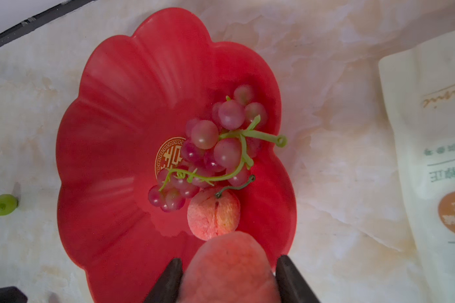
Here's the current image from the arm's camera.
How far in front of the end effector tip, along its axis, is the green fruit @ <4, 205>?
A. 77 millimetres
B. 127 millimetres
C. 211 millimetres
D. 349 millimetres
C.
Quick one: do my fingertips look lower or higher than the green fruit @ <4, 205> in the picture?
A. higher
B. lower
B.
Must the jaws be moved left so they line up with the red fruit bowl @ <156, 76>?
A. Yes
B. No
A.
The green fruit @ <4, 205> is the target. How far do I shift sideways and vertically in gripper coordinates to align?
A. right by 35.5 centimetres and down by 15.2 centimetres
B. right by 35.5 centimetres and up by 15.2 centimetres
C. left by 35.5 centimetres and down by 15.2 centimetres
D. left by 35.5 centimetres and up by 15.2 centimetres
C.
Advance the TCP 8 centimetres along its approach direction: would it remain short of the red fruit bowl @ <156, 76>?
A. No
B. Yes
B.
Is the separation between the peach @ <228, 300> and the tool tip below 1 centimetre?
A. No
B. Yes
A.
